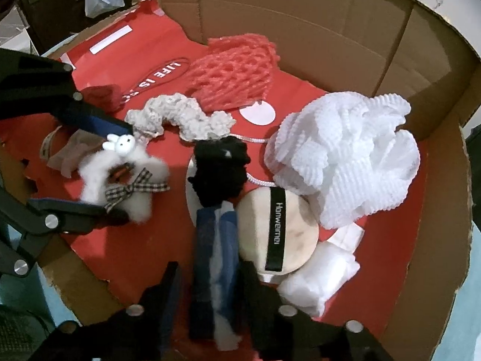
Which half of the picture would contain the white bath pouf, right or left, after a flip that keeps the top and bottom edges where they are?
Left
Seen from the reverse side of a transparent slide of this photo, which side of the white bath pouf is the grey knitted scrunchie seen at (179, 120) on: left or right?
Right
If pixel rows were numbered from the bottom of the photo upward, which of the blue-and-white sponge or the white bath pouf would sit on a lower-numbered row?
The blue-and-white sponge
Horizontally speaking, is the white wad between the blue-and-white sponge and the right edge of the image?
Yes
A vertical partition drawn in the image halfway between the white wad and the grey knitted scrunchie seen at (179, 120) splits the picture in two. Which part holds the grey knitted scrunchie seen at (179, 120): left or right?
Left
